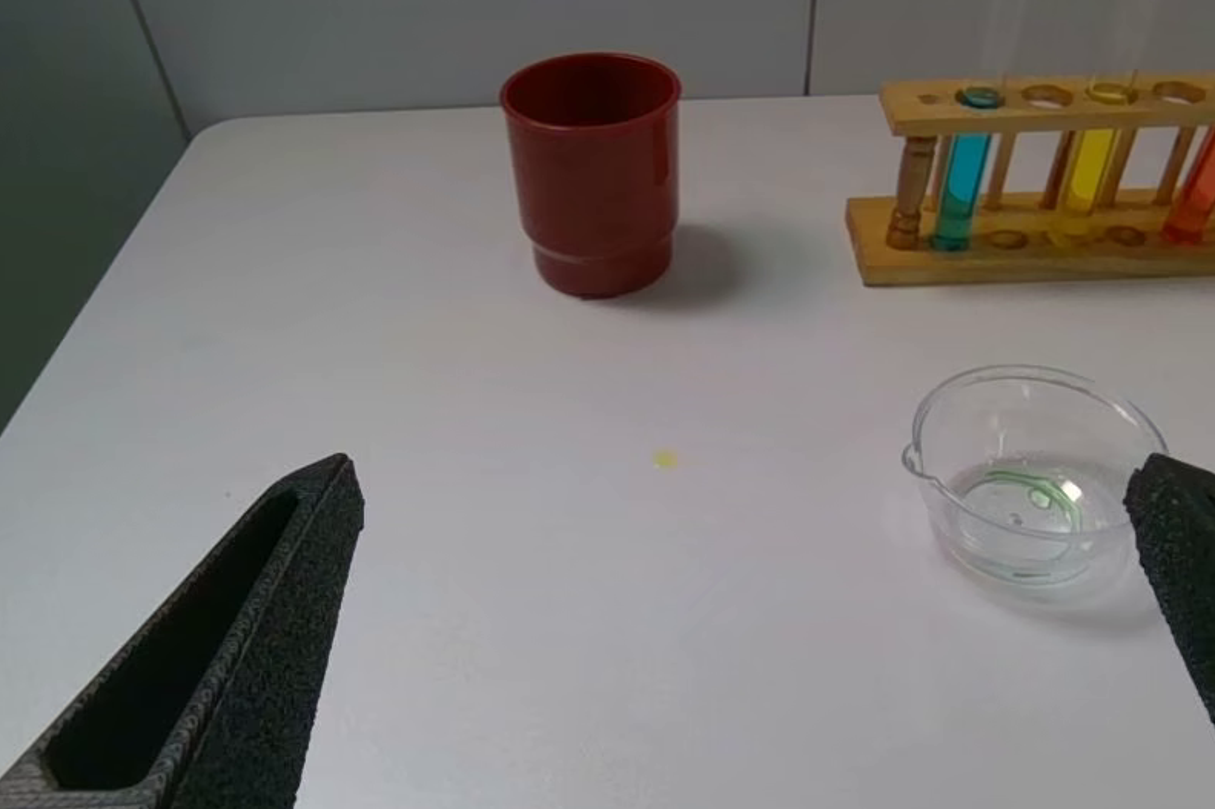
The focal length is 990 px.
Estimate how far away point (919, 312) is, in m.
0.461
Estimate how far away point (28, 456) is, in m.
0.411
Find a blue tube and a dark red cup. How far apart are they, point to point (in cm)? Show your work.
Blue tube: pixel (974, 145), depth ≈ 44.3 cm
Dark red cup: pixel (605, 226), depth ≈ 45.6 cm
Offset across the image ≈ 17.0 cm
Depth offset = 45.6 − 44.3 = 1.3 cm
Distance = √(offset across the image² + depth offset²) = √(17.0² + 1.3²) = 17.0 cm
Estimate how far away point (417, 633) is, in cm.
34.7
